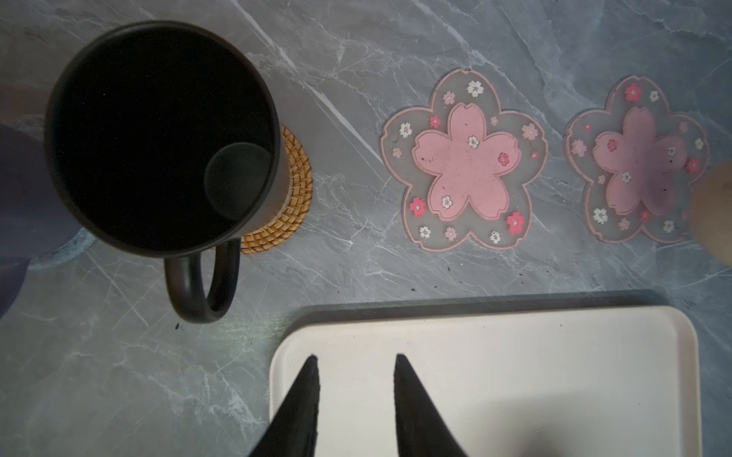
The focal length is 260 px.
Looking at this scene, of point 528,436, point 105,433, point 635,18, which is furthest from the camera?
point 635,18

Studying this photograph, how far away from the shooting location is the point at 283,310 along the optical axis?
0.21 metres

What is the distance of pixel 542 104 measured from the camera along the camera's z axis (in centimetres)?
24.1

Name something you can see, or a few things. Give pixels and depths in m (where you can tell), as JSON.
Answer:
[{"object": "rattan coaster", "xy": [294, 189]}, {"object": "tray", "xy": [555, 356], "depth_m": 0.232}]

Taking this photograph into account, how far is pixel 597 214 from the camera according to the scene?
0.793 feet

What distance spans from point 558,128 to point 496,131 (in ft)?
0.21

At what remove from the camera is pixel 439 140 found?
0.744 feet

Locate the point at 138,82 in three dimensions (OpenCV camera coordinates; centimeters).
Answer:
(-10.2, -6.2, 12.1)

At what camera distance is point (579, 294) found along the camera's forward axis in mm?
239

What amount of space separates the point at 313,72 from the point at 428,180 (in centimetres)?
13.1

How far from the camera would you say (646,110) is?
251 mm

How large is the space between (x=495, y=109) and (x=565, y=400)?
25.5 cm

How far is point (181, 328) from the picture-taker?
20.3 cm

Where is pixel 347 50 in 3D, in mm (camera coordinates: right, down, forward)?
(-8, -140, 222)

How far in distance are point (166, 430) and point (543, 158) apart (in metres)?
0.39

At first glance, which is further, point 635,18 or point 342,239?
point 635,18

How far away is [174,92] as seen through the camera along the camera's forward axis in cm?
13.7

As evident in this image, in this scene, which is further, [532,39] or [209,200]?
[532,39]
